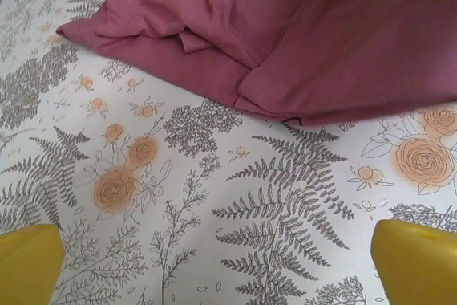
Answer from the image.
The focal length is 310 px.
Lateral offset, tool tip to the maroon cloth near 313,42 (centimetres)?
Right by 9.2 cm
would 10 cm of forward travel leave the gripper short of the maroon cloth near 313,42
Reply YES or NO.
YES
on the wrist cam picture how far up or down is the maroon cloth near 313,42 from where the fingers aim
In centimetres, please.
Up by 1.4 cm
